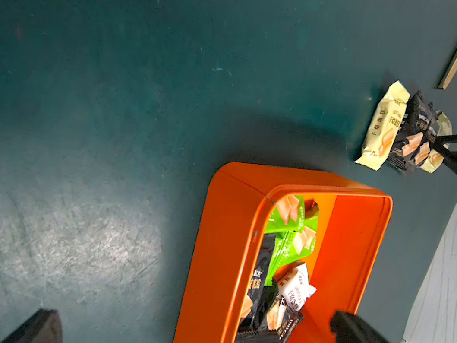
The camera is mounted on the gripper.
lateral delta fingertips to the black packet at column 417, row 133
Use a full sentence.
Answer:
Measured sideways from the fingers, the position of the black packet at column 417, row 133 is 263 mm right.
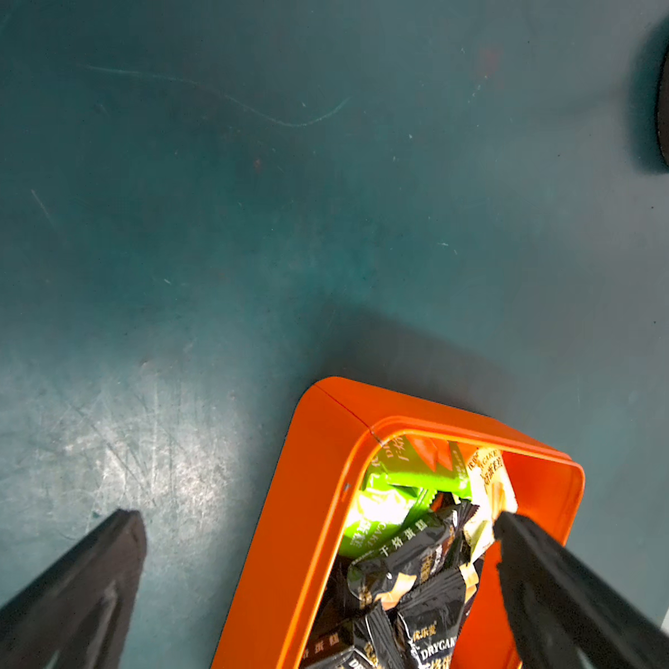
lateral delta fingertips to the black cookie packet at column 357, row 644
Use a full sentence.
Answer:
Measured sideways from the fingers, the position of the black cookie packet at column 357, row 644 is 17 mm right.
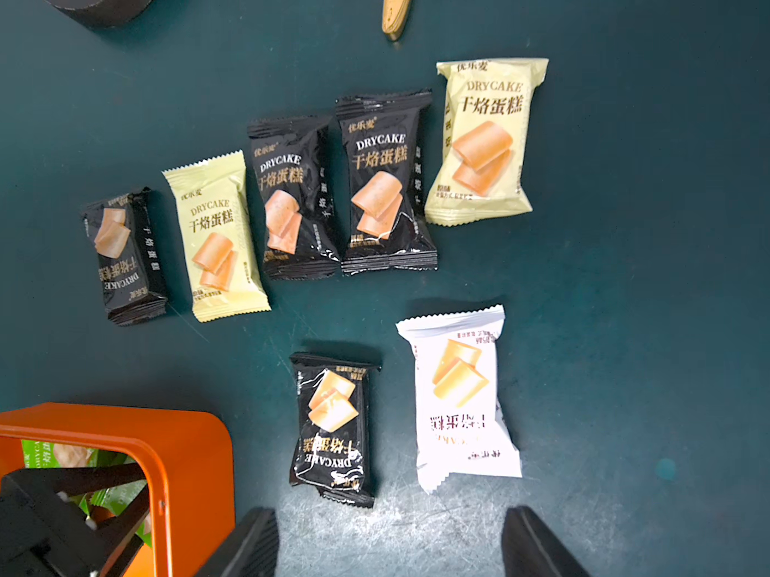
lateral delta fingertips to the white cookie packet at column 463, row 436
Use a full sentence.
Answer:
Measured sideways from the fingers, the position of the white cookie packet at column 463, row 436 is 48 mm right.
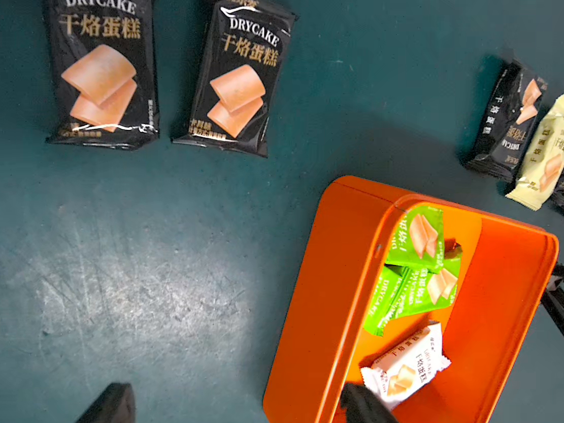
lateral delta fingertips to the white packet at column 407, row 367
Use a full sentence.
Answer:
Measured sideways from the fingers, the position of the white packet at column 407, row 367 is 139 mm right.
